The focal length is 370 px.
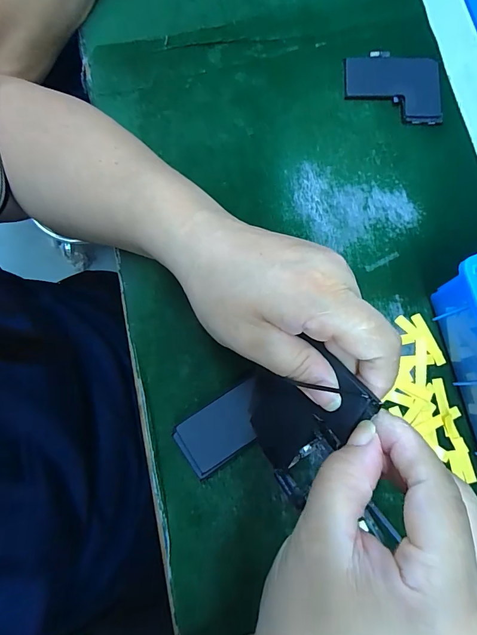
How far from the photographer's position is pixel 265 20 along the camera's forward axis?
12.63 inches

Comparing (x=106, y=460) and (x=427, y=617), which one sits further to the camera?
(x=106, y=460)

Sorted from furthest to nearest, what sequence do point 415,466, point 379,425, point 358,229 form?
point 358,229, point 379,425, point 415,466

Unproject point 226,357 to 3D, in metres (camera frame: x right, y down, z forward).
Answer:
(-0.009, 0.029, 0.264)

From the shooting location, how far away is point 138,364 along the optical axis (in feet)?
0.880

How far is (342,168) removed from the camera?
0.295 meters

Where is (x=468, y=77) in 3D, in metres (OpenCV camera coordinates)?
(0.193, -0.202, 0.307)

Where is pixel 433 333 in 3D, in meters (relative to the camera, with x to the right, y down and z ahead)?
(0.143, 0.012, 0.268)

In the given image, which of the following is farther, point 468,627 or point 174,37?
point 174,37

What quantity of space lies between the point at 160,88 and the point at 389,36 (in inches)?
7.87

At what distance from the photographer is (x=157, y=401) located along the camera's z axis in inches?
10.39

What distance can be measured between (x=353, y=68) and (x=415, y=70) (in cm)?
5.1

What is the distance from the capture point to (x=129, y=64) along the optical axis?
12.31 inches

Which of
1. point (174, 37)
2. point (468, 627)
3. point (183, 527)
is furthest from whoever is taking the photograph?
point (174, 37)

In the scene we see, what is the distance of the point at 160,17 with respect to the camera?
0.323m

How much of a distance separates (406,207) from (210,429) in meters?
0.225

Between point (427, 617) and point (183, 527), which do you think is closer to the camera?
point (427, 617)

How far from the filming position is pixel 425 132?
0.299m

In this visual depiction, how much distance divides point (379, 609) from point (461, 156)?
0.318 m

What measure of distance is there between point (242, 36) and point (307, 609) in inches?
15.49

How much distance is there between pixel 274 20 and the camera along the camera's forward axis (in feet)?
1.052

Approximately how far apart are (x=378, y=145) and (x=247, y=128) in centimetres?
10.7

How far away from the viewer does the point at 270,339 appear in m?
0.159
